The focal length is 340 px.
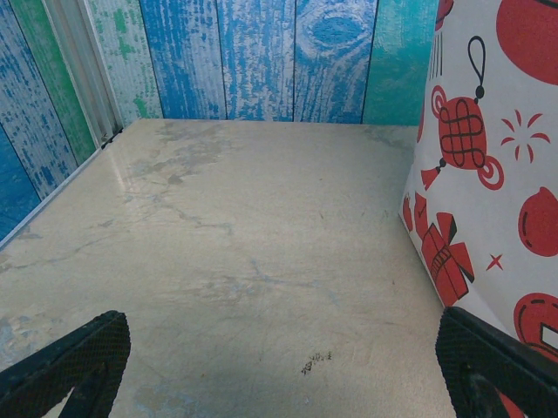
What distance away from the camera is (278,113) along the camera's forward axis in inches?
18.88

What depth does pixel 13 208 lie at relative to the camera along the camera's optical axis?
360 millimetres

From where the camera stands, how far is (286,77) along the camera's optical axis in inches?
17.69

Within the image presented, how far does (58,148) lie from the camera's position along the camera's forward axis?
42.1cm

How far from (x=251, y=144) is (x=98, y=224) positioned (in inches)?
7.57

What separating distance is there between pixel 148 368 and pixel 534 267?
203mm

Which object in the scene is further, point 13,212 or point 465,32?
point 13,212

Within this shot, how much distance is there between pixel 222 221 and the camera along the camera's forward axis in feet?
0.990

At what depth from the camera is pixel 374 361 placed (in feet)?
0.657

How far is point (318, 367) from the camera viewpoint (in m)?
0.198

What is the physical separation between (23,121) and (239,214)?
26.7 cm

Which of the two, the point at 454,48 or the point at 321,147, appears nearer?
the point at 454,48

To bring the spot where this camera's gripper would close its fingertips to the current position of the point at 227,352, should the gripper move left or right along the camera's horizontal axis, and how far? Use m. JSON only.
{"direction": "left", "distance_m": 0.033}

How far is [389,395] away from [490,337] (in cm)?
13.5

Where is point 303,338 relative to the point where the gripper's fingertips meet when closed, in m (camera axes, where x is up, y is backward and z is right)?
(-0.048, -0.118, 0.014)

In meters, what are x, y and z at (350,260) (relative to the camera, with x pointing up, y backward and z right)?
(-0.040, -0.264, 0.054)

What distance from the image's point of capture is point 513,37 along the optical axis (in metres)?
0.125

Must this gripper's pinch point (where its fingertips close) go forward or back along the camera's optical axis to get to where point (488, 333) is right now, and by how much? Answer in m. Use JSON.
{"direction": "back", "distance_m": 0.021}

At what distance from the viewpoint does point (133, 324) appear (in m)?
0.221

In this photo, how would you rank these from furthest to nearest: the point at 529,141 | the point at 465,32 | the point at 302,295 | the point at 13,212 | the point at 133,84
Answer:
the point at 133,84 > the point at 13,212 > the point at 302,295 > the point at 465,32 > the point at 529,141

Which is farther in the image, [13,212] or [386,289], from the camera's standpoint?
[13,212]

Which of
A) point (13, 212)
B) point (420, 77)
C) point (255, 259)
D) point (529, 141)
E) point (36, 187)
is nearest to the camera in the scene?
point (529, 141)

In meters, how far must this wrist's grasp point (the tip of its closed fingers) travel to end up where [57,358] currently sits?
0.053

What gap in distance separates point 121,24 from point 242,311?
40.3 cm

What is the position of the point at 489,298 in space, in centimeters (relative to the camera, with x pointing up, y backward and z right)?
(-4.3, -16.4, 10.2)

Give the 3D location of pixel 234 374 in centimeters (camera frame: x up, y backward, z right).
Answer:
(-9.6, -19.5, -2.6)

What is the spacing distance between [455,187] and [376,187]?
16.2 cm
